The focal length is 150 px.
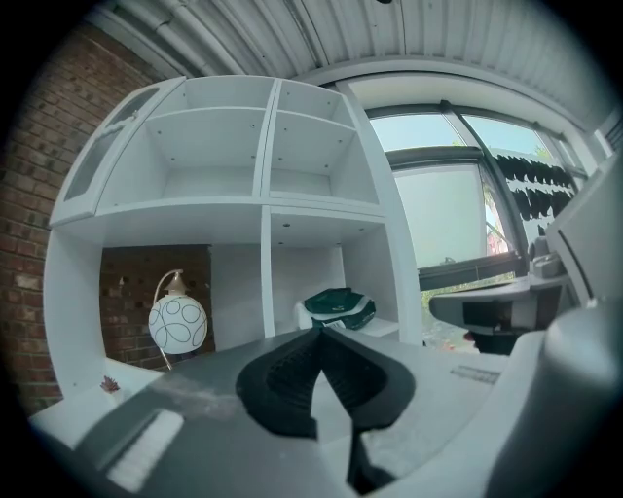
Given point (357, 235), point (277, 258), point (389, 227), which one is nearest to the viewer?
point (389, 227)

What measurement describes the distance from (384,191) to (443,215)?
0.720m

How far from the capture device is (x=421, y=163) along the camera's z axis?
2.628 ft

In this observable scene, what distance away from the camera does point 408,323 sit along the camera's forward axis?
0.425 metres

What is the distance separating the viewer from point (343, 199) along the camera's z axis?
0.295 m

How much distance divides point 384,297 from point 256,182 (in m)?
0.365

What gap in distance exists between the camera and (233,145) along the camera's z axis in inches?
15.42

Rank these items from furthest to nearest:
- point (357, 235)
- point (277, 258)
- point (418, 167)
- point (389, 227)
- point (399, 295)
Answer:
1. point (418, 167)
2. point (277, 258)
3. point (357, 235)
4. point (389, 227)
5. point (399, 295)

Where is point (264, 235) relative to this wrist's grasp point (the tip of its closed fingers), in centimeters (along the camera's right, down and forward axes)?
(-8.9, -7.8, 11.7)

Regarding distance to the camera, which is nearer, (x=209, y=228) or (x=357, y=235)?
(x=209, y=228)

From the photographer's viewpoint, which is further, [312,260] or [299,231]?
[312,260]

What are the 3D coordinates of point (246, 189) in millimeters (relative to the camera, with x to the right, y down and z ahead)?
(-248, -226, 483)

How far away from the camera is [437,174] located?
0.844m

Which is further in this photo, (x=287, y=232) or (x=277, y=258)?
(x=277, y=258)

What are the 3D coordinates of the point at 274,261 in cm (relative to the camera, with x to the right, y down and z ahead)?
(-12.6, 3.1, 44.3)

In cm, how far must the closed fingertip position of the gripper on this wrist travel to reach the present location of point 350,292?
23.9

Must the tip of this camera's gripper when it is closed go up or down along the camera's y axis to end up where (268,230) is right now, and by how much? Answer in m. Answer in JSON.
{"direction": "up", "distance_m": 0.088}

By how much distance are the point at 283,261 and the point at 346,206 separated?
259 millimetres

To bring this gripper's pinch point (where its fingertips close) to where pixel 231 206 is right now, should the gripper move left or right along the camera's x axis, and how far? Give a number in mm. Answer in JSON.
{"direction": "left", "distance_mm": 154}

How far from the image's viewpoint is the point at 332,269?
1.629ft

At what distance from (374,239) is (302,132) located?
39.4 cm

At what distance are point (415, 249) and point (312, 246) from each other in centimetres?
85.8

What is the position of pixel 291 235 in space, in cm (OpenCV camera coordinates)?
(-5.8, -3.8, 35.9)

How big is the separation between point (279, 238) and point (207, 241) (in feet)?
0.784

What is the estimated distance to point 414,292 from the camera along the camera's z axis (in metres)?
0.446

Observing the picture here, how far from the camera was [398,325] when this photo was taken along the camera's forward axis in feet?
0.882

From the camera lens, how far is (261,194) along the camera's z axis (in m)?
0.242
